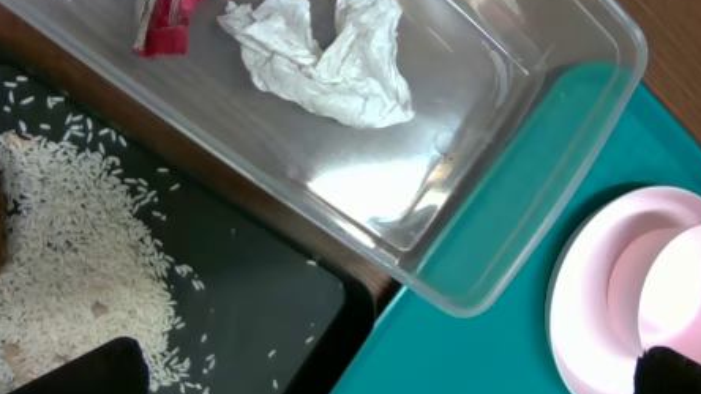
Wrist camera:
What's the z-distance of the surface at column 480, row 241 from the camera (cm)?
29.5
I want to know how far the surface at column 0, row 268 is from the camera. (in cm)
29.2
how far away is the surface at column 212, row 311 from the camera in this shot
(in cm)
32.8
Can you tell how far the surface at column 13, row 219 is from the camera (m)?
0.299
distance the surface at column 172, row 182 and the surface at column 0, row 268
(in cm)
9.8
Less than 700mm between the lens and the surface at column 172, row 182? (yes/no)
Yes.
